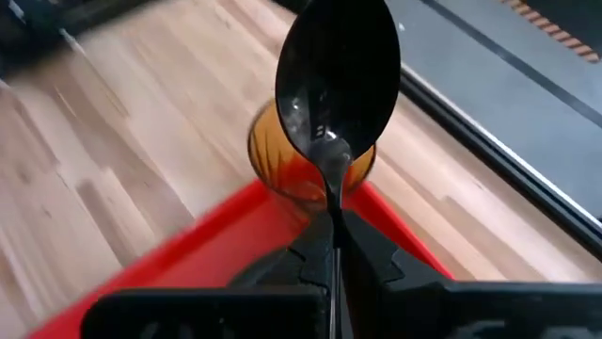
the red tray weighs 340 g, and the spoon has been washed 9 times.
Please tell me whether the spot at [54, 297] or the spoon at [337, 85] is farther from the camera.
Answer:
the spot at [54, 297]
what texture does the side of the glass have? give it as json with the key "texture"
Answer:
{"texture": "ribbed"}
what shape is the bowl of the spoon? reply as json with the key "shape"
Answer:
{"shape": "oval"}
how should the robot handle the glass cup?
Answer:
grip it gently and keep it upright, since glass can crack or tip over.
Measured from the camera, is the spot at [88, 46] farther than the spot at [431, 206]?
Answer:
yes
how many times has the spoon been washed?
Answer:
the spoon has been washed 9 times.
